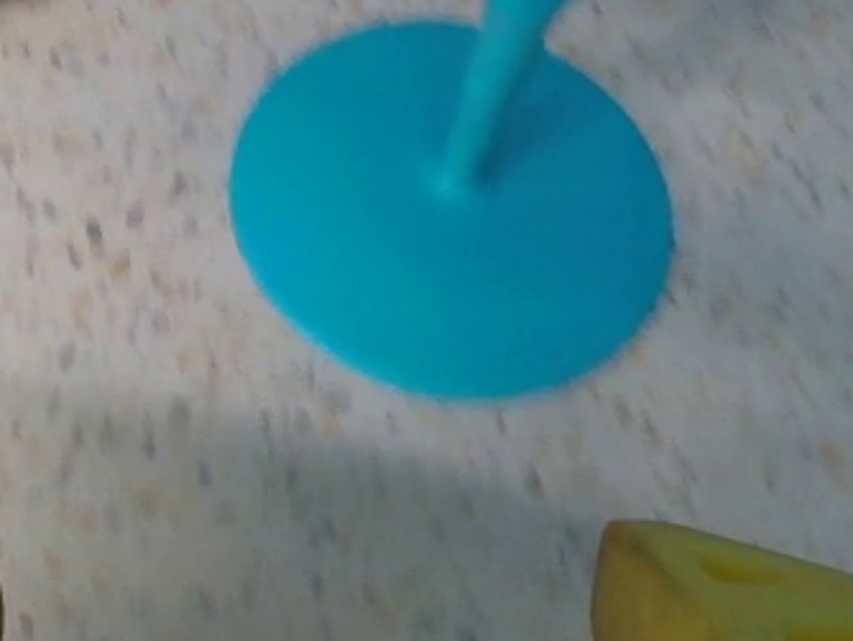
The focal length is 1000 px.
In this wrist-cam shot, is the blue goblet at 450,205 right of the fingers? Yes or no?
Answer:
yes
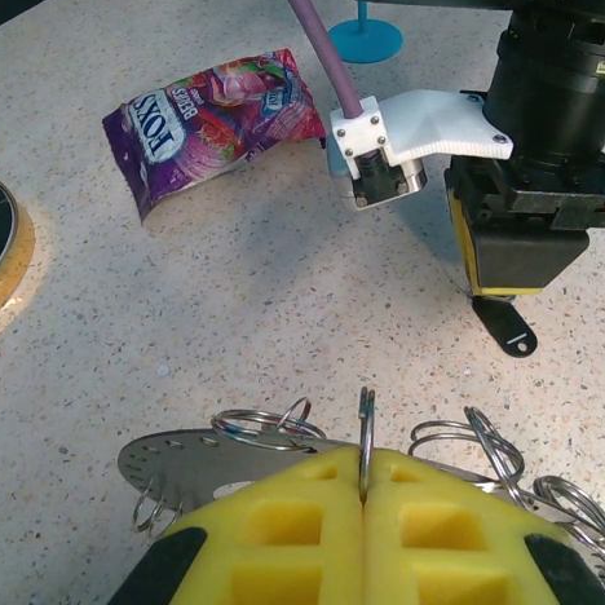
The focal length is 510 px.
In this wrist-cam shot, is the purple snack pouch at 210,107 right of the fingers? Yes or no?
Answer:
no
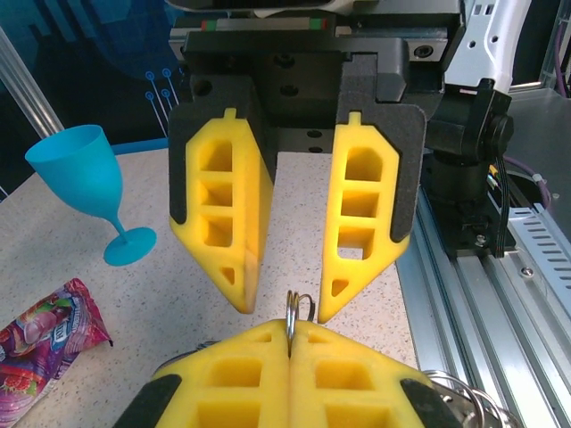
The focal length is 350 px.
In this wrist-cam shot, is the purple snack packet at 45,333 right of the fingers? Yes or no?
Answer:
no
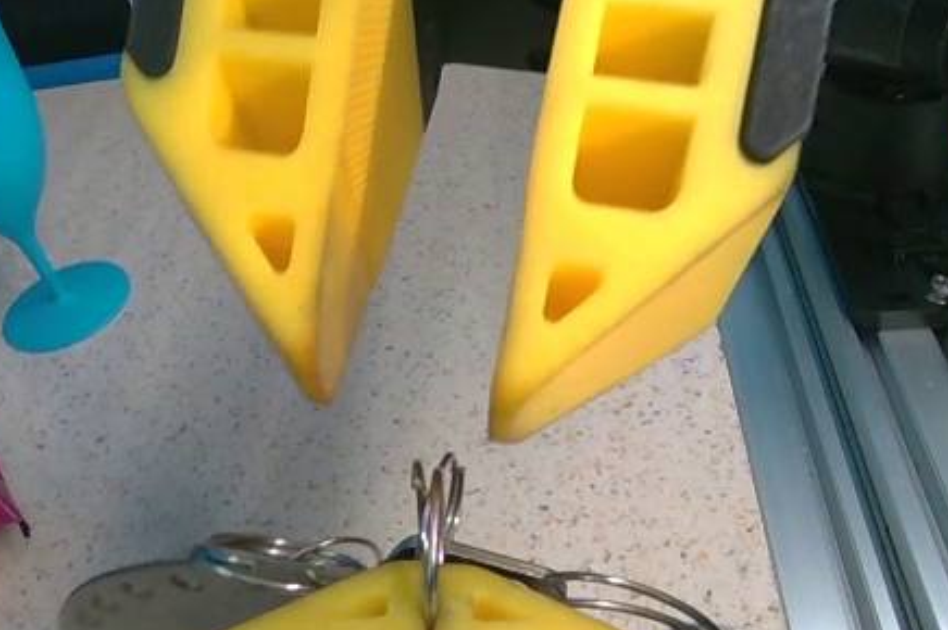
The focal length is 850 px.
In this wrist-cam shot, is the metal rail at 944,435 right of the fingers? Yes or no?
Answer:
yes
